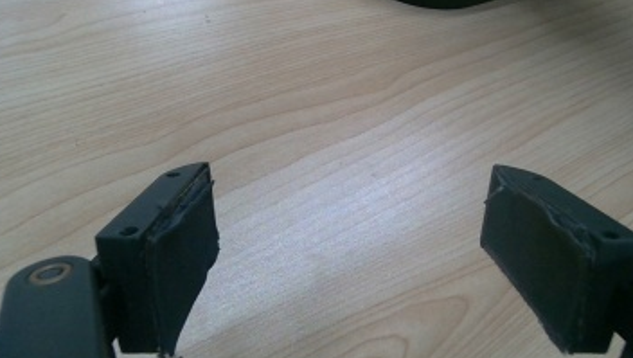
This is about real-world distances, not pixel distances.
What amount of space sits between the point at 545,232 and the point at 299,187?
0.409ft

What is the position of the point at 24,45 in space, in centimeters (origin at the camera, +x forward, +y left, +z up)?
(20.6, 15.1, 6.9)

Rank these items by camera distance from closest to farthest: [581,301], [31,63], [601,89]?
[581,301]
[31,63]
[601,89]

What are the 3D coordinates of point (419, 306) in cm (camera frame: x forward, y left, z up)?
(17.3, -4.7, -5.8)

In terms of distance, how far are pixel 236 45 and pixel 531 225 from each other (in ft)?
0.641

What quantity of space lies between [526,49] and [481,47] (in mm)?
37

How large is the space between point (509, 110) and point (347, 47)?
0.361 ft

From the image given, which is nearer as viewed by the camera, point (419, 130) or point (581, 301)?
point (581, 301)

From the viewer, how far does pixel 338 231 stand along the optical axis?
18.5cm

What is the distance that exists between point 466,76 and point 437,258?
0.431 feet

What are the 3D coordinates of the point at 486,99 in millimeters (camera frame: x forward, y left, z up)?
(247, -108, 50)

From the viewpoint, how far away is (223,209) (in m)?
0.181

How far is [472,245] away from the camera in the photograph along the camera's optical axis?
19.3 cm

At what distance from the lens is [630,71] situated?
0.954 ft

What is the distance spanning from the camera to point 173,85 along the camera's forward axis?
211 mm

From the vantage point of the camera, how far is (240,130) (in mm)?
203

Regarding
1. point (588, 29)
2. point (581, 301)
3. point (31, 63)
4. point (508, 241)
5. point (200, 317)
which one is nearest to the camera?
point (581, 301)

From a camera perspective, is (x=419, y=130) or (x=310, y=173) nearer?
(x=310, y=173)

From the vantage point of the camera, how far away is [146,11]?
0.765 ft

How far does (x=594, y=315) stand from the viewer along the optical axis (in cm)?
7.4

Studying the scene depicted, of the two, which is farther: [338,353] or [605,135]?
[605,135]

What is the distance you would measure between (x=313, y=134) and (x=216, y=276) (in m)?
0.089

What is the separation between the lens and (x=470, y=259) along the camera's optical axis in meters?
0.189
